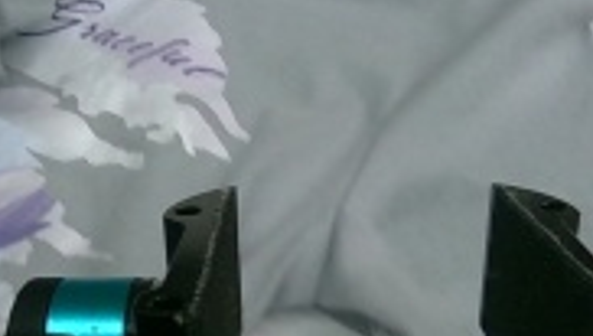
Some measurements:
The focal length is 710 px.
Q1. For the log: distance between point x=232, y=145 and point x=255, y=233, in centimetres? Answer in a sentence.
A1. The 3D distance between point x=232, y=145 and point x=255, y=233 comes to 4 cm.

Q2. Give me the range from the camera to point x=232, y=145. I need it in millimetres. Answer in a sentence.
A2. In this image, the depth of point x=232, y=145 is roughly 231 mm.

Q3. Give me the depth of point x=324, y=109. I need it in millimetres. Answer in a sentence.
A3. The estimated depth of point x=324, y=109 from the camera is 243 mm.

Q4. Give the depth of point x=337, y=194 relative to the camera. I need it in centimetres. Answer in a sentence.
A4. From the lens, point x=337, y=194 is about 22 cm away.

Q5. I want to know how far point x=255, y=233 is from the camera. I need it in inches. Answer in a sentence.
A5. In camera coordinates, point x=255, y=233 has a depth of 8 in.

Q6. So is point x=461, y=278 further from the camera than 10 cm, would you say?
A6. Yes

